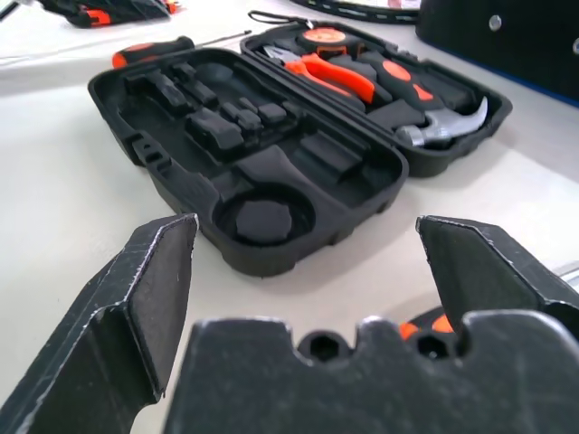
Tell me the distance from the viewpoint to the point at (523,198). I need it in m. No need to be exact. Digits only.
0.26
For this image, determine the depth of the case near (270,153). I need it in m. No need to be exact. Digits only. (Use "skip" if it's out of view.)
0.24
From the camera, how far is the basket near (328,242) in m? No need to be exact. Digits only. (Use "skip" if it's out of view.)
skip
